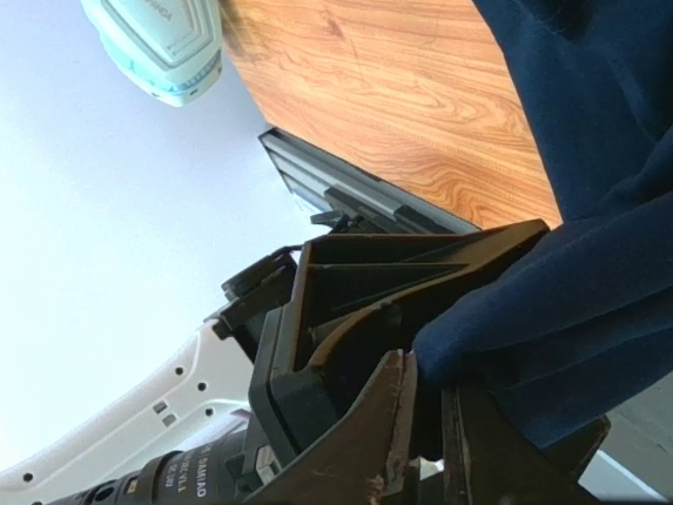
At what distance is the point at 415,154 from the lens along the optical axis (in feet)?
1.428

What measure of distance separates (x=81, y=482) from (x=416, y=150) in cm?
29.5

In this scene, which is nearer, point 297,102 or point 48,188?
point 297,102

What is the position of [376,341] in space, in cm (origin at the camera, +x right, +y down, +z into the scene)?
(1.1, 2.2, 19.2)

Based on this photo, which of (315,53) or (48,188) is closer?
(315,53)

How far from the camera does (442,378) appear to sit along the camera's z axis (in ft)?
0.403

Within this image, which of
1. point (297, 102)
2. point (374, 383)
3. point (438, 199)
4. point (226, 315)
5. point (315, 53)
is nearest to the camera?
point (374, 383)

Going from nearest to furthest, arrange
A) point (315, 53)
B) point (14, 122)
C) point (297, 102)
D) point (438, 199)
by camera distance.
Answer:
point (438, 199)
point (315, 53)
point (297, 102)
point (14, 122)

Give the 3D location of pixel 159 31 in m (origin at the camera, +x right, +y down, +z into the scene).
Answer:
(-0.131, -0.166, 0.596)

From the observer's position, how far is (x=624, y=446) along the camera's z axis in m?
0.395

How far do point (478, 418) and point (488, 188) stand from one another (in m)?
0.279

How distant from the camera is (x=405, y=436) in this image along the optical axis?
9.7 cm

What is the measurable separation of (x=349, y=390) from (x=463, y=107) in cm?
19.7

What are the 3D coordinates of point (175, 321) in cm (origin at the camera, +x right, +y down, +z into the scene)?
(-18.0, 7.9, 89.7)

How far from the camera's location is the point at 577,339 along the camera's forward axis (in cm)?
13.6

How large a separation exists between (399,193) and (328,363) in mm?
357

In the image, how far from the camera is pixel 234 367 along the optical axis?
1.770 ft

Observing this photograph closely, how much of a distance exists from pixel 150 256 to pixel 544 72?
690 mm

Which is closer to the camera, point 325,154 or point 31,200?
point 325,154

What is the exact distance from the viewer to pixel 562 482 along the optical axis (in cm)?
7.9

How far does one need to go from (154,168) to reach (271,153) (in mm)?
127

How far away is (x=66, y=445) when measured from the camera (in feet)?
1.655

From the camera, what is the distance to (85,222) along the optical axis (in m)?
0.834
